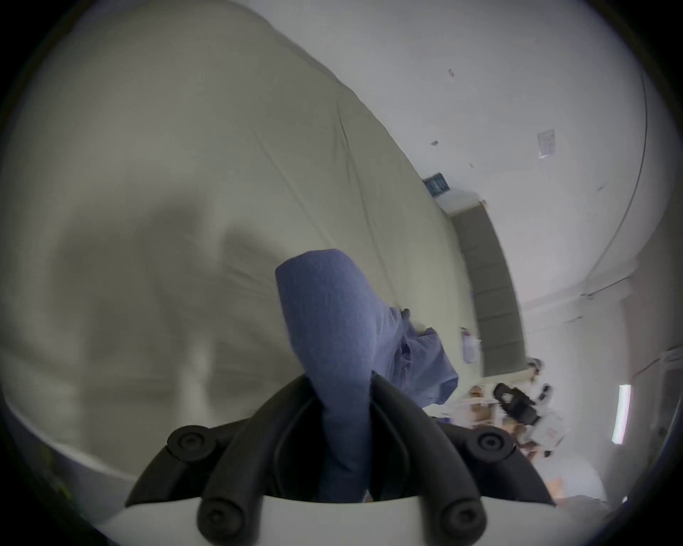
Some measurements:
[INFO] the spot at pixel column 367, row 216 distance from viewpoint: 35.6 centimetres
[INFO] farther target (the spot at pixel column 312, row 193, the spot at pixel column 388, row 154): The spot at pixel column 388, row 154
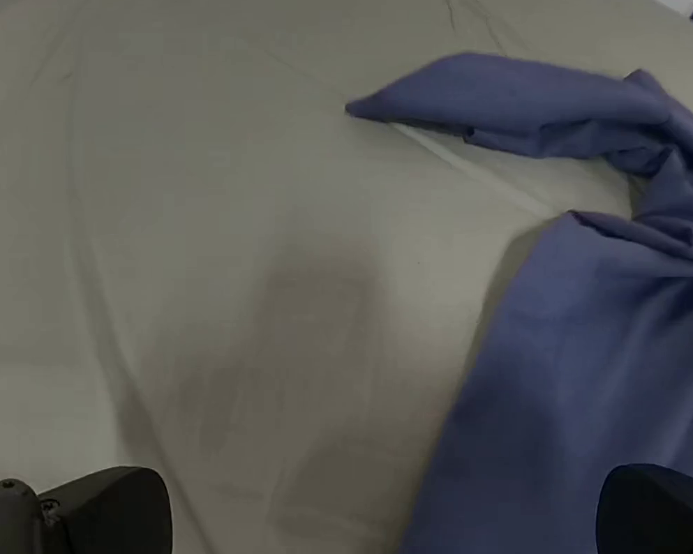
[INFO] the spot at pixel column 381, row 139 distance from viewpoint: 20.3 centimetres
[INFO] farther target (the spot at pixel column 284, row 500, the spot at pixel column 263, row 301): The spot at pixel column 263, row 301
